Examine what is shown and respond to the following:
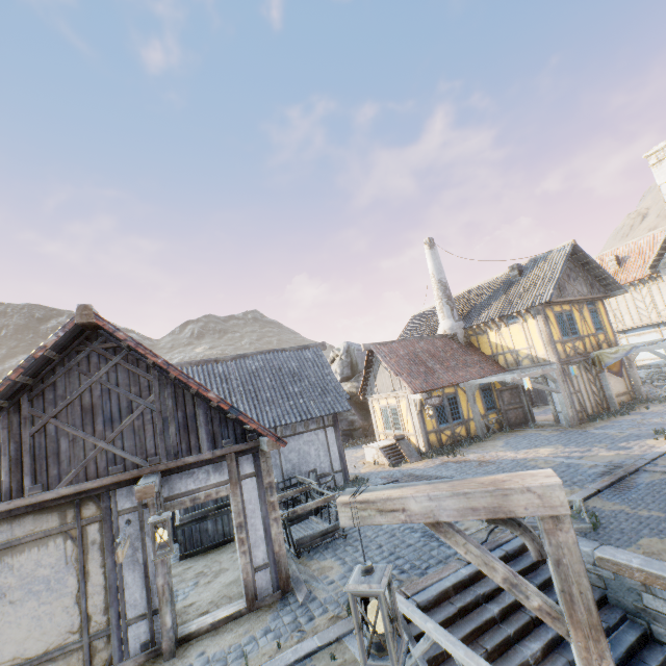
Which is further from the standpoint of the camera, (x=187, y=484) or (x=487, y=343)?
(x=487, y=343)

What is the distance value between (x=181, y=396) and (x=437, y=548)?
637cm

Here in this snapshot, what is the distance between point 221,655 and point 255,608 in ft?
3.45

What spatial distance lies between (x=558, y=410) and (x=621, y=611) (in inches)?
467

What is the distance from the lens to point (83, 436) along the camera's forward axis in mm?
5797

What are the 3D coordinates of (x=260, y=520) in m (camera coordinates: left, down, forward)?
(1.49, 3.88, 6.87)

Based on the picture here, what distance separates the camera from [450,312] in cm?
2044

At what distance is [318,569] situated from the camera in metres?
7.44

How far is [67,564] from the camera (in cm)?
554

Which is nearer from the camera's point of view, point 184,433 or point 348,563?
point 184,433

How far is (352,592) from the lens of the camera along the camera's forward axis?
89.4 inches

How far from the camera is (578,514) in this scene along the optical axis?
300 inches

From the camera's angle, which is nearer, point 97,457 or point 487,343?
point 97,457

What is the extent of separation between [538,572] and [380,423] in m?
12.2

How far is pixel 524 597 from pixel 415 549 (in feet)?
20.4

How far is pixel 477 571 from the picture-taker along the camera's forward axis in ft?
20.6

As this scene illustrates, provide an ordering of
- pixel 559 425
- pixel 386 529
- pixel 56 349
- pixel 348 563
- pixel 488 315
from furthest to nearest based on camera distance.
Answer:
pixel 488 315 > pixel 559 425 > pixel 386 529 > pixel 348 563 > pixel 56 349

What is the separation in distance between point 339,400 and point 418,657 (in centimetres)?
957

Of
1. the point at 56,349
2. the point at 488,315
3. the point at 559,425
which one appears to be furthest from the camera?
the point at 488,315

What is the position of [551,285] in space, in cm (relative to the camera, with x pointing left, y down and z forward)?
(-1048, -228, 1600)

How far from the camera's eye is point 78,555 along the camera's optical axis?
5.60 metres

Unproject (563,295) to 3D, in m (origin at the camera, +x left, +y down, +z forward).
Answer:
(-11.71, -1.93, 16.92)

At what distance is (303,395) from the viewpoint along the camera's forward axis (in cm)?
1319
